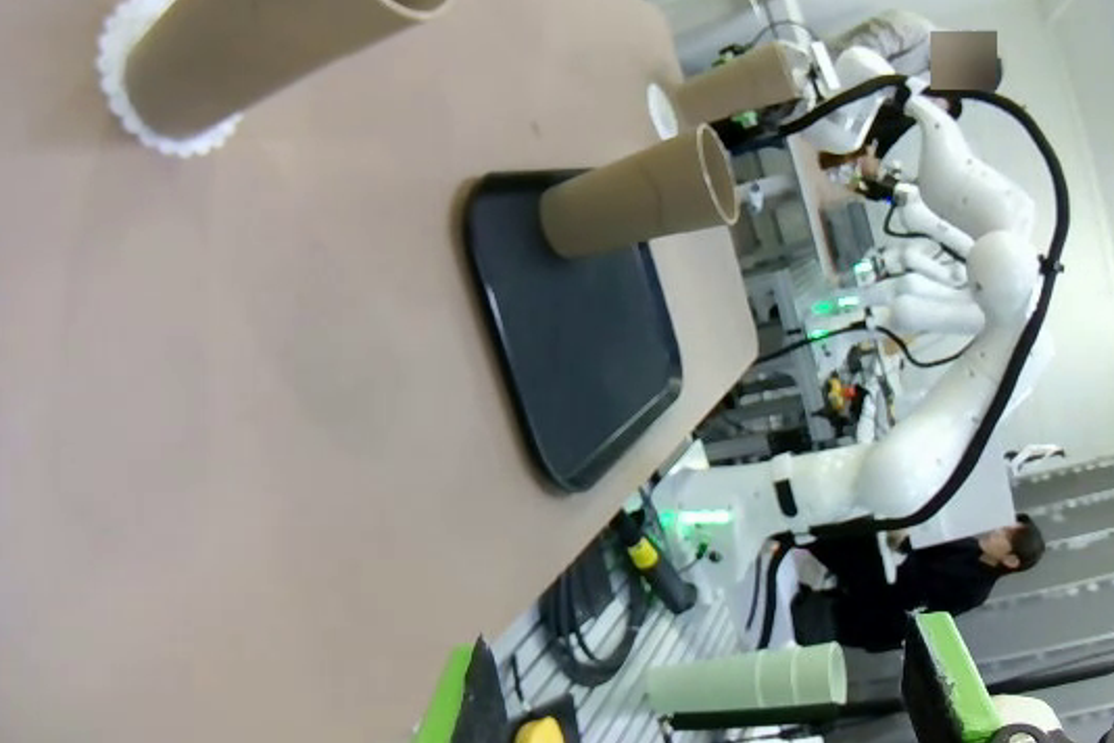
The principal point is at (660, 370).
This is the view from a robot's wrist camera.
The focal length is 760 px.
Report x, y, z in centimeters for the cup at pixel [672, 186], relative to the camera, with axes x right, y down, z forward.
(1.0, -14.7, 59.4)

